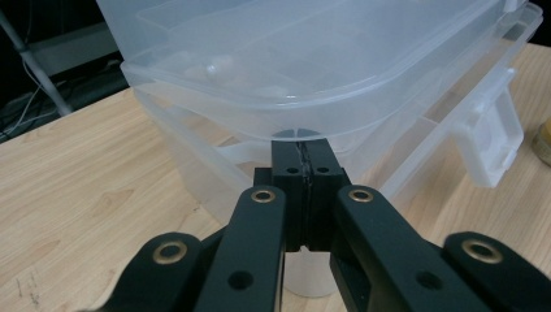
Input: Give the 3D distance separating the surface at <346, 284> and the surface at <516, 189>. A rough figure will do. Spell it out.
Output: ten inches
Input: Give the 3D distance separating the surface at <358, 230> and the surface at <177, 209>. A rough figure will do. Spell it out.
Output: eight inches
Input: Give the 3D distance separating the surface at <434, 209> and the surface at <365, 298>. A rough figure will do. Spell it out.
Output: eight inches
Input: Please tell me whether the surface at <365, 298> or the surface at <177, 209> is farther from the camera.
Output: the surface at <177, 209>
Input: 2 inches: is the surface at <346, 284> farther than that from the camera?
Output: yes
Input: Camera distance of the surface at <516, 189>? A rough figure will do. Spell it out.
Output: nine inches
